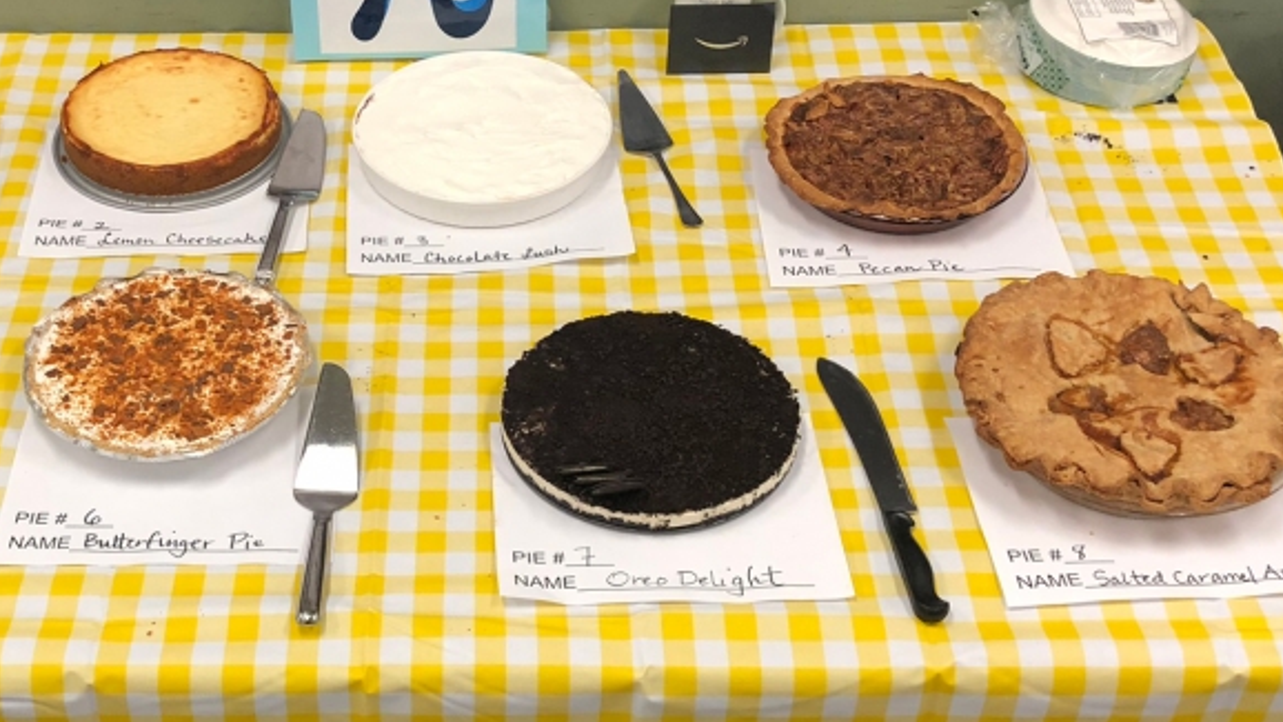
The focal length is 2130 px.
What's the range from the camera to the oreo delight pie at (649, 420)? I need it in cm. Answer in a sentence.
From the viewpoint of this photo, the oreo delight pie at (649, 420) is 171.4 cm away.
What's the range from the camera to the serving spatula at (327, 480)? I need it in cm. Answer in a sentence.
From the viewpoint of this photo, the serving spatula at (327, 480) is 171.4 cm away.
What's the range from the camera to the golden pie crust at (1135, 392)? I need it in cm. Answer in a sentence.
From the viewpoint of this photo, the golden pie crust at (1135, 392) is 170.9 cm away.
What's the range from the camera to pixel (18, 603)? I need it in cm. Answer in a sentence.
From the viewpoint of this photo, pixel (18, 603) is 166.4 cm away.
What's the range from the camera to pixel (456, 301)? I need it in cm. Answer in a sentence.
From the viewpoint of this photo, pixel (456, 301) is 189.4 cm away.
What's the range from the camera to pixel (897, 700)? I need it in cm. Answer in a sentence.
From the viewpoint of this photo, pixel (897, 700) is 161.1 cm away.
